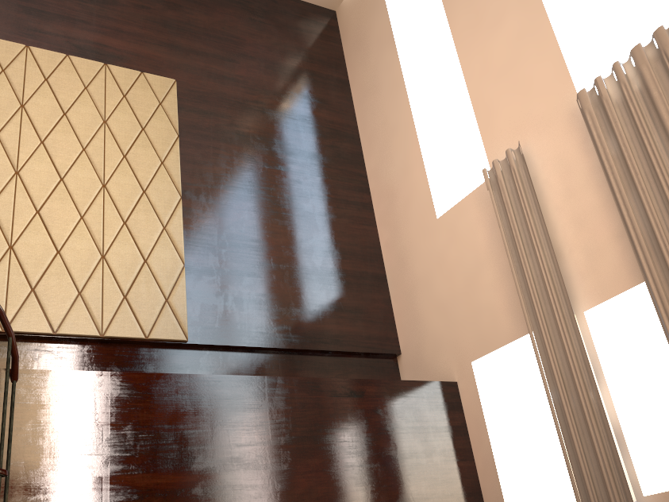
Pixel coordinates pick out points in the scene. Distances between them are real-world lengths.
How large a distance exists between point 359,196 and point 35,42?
3.01 m

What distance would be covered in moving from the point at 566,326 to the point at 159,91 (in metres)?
3.67

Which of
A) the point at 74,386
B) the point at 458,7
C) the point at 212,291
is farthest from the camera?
the point at 458,7

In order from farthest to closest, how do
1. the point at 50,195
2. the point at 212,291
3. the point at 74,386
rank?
the point at 212,291
the point at 50,195
the point at 74,386

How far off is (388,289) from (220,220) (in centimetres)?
160

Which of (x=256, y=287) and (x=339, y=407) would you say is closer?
(x=339, y=407)

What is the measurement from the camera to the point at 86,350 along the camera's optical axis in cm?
464

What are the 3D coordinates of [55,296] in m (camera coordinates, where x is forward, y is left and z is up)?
(4.58, 1.84, -0.30)

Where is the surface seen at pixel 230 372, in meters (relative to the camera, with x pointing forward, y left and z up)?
(5.10, 0.75, -0.88)

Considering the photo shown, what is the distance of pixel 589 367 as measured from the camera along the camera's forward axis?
419cm

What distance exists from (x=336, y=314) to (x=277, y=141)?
1662 mm

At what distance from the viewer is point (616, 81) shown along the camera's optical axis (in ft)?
13.9

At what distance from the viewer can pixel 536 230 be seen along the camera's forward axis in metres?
4.62

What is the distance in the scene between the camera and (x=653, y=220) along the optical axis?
12.8ft

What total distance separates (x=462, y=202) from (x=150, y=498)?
3.07 m

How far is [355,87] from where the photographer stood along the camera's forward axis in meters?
7.02

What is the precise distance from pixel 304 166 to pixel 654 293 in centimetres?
330

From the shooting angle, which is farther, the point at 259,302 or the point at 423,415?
the point at 259,302

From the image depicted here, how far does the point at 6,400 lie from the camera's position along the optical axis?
11.3 feet

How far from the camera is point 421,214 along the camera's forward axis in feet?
19.2

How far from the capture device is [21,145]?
16.2 ft

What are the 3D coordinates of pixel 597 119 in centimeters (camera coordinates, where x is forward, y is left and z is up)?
(428, -158, 79)

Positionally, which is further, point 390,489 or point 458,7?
point 458,7
